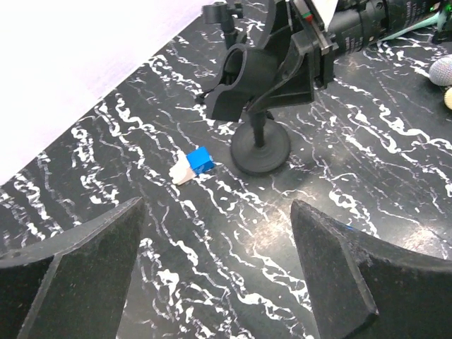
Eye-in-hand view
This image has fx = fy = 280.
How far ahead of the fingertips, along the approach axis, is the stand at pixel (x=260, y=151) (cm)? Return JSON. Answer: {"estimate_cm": 26.4}
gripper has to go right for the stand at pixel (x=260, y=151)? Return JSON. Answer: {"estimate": true}
